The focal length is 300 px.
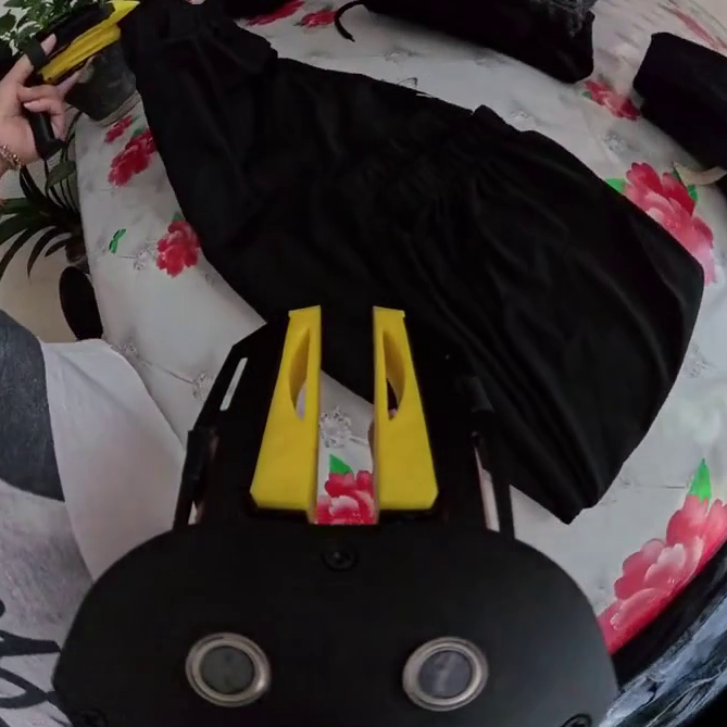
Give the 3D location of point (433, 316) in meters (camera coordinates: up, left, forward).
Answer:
(0.037, -0.057, 0.243)

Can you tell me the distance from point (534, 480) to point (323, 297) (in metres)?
0.234

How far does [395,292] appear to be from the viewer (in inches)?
9.82

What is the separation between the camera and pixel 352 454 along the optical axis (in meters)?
0.246

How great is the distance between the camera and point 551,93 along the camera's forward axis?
0.243 metres

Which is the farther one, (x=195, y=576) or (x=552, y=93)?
(x=552, y=93)

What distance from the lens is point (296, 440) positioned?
73 mm

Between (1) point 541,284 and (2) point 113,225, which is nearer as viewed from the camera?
(1) point 541,284

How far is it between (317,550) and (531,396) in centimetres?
22.3

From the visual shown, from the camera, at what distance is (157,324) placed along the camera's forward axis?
290mm

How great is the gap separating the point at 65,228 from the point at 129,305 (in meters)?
1.006

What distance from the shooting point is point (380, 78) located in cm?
28.1

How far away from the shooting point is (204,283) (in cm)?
28.6

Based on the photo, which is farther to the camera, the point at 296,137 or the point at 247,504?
the point at 296,137

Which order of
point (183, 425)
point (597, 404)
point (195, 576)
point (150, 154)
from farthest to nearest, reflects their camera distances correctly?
point (150, 154)
point (183, 425)
point (597, 404)
point (195, 576)

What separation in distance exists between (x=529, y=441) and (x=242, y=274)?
0.292 meters

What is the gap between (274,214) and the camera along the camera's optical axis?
275mm

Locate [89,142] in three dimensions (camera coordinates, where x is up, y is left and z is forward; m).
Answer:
(0.498, 0.638, 0.396)

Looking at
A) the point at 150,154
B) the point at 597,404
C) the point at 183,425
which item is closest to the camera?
the point at 597,404

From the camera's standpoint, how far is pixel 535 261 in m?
0.226

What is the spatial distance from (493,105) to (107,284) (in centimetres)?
55.3

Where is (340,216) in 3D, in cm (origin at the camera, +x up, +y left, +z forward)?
(13.5, 1.9, 26.0)

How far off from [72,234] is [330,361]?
1230 mm
